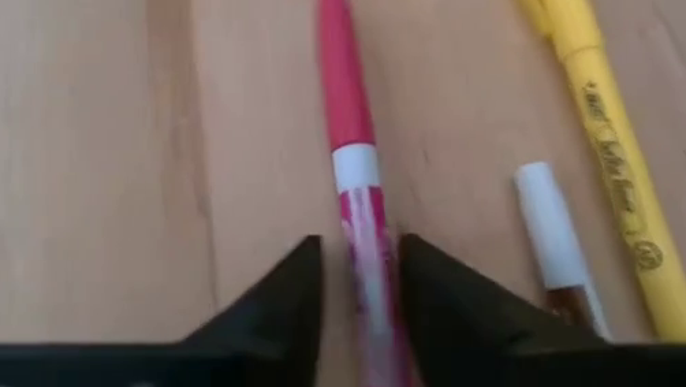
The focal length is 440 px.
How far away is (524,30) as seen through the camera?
4.37 inches

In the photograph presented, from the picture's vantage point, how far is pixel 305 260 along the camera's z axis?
3.49 inches

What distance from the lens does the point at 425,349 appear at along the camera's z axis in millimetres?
87

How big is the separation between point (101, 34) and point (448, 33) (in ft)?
0.288

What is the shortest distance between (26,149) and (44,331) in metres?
0.043

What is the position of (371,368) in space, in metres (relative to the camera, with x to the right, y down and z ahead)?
(0.005, 0.033, 0.085)

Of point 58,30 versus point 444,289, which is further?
point 58,30

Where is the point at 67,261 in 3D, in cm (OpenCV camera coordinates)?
(-6.0, 1.5, 9.4)

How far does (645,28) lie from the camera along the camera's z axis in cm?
11.2

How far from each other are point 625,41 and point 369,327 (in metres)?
0.094

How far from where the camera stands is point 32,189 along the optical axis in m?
0.101

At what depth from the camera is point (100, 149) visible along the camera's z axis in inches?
4.06

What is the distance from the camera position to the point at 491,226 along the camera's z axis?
97 mm

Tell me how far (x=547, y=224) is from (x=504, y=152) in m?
0.019

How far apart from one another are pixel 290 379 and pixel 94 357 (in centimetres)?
3.4

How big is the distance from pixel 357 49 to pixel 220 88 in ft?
0.109

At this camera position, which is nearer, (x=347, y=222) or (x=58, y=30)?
(x=347, y=222)

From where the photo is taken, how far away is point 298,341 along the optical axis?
6.9 centimetres

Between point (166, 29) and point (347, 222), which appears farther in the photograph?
point (166, 29)

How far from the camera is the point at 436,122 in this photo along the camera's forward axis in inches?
3.97

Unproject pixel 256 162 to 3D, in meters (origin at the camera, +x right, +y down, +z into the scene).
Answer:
(-0.019, -0.007, 0.098)
